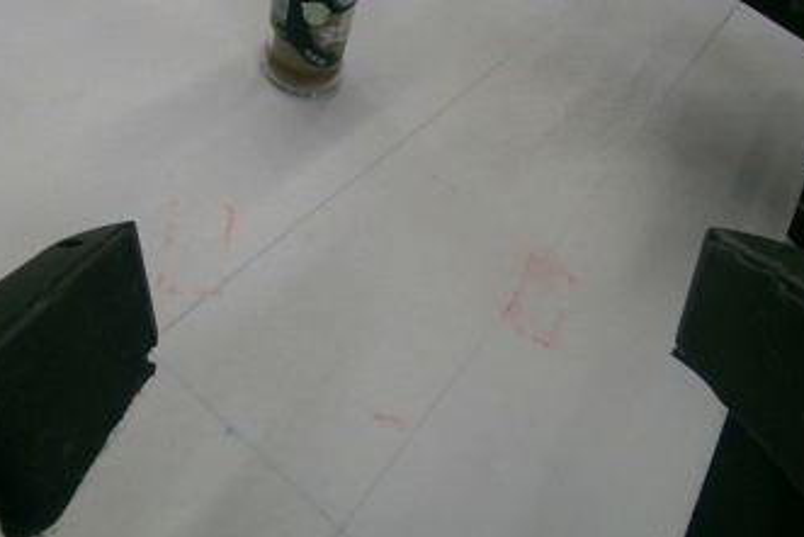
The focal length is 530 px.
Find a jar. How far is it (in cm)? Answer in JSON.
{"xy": [304, 44], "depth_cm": 23.6}
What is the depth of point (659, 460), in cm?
22.0
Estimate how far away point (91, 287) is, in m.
0.07
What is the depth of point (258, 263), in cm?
21.2
